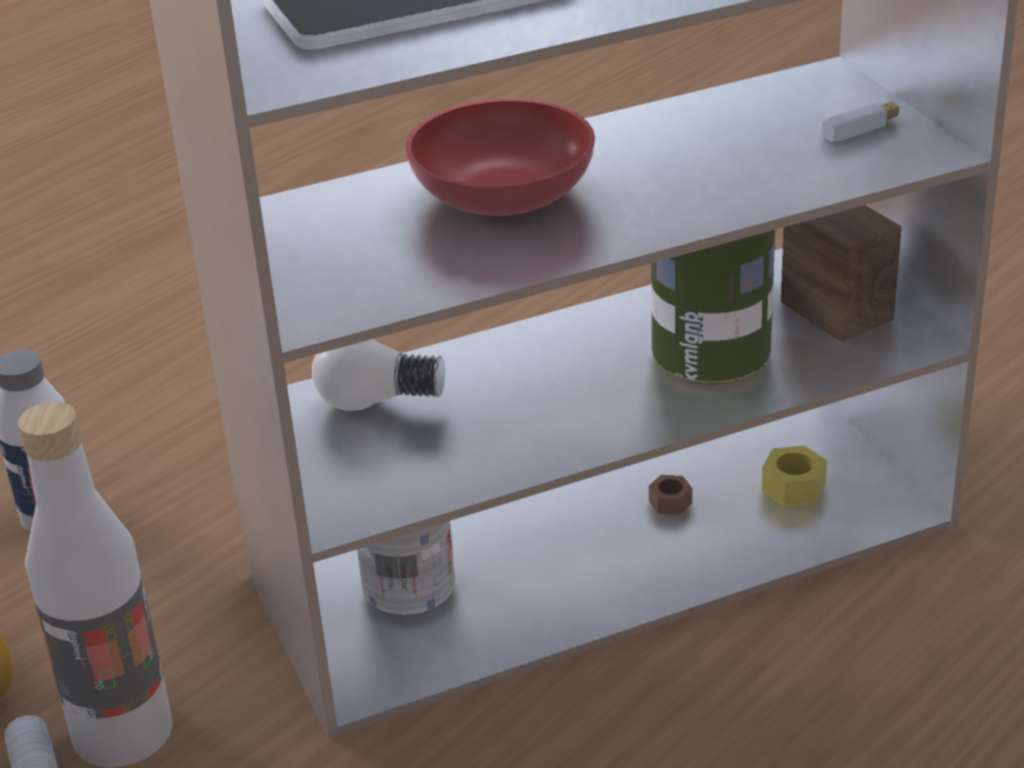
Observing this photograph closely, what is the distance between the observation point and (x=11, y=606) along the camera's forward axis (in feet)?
3.918

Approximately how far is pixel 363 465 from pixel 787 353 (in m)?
0.277

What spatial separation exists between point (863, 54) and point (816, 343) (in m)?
0.185

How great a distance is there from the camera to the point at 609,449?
106.9 cm

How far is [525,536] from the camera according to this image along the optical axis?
3.991ft

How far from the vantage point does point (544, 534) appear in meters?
1.217

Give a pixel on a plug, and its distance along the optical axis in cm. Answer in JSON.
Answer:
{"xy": [858, 121], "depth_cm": 108.3}

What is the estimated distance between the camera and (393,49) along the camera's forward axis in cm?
90.5

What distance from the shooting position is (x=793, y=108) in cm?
112.4

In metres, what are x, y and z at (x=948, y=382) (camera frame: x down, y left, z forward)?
(-0.001, -0.278, 1.163)

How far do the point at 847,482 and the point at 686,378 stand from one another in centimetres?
19.2

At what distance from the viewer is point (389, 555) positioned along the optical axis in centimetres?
112.3

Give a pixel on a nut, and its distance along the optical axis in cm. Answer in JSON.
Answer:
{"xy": [670, 494], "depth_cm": 122.3}

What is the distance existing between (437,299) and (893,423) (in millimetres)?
416

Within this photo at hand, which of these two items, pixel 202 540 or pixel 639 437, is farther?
pixel 202 540

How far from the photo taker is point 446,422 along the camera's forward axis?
1.100 metres

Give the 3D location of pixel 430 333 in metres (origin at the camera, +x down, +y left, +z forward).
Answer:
(-0.040, 0.064, 1.437)

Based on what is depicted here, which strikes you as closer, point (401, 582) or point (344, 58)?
point (344, 58)

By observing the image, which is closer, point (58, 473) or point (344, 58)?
point (344, 58)
